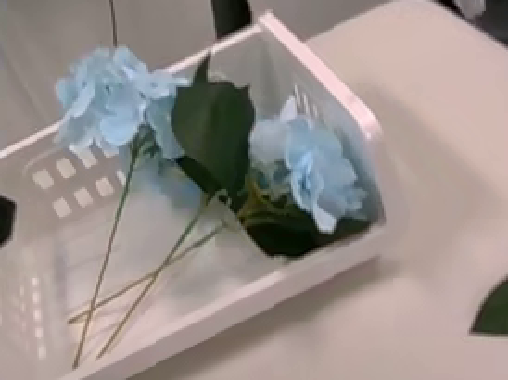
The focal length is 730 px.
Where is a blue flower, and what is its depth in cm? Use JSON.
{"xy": [308, 164], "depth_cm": 54.2}
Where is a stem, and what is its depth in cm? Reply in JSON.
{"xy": [206, 204], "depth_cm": 71.4}
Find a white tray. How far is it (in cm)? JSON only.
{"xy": [13, 332], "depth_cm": 64.3}
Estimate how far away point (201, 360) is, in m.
0.592
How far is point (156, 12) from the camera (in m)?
2.045
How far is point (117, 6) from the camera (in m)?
2.004
